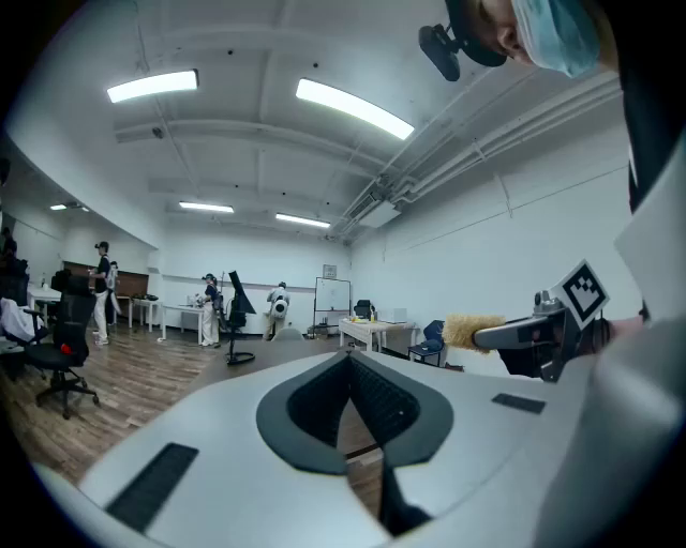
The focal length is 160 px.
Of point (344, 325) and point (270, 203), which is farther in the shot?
point (270, 203)

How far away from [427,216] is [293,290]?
391.5cm

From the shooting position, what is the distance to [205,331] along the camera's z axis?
107.49 inches

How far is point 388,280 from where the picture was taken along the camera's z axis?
138.36 inches

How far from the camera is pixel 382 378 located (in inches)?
2.78

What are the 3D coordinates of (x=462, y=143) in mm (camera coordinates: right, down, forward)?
(1783, -1927, 1710)

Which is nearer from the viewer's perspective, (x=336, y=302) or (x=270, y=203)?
(x=270, y=203)

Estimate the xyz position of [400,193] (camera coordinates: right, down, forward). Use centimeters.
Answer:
(96.4, -134.5, 251.3)

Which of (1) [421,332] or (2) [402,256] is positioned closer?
(1) [421,332]

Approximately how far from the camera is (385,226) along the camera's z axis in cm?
382.8

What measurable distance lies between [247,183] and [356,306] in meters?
3.822

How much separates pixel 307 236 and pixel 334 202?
63.21 inches

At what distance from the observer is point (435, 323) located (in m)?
2.228

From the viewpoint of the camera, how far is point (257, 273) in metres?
4.212

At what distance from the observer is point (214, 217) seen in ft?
11.414

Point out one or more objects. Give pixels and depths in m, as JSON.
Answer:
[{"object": "brush", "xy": [463, 330], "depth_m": 0.190}]

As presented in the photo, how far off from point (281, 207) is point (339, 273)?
2.690 meters

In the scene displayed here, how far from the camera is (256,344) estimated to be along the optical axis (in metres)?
1.147
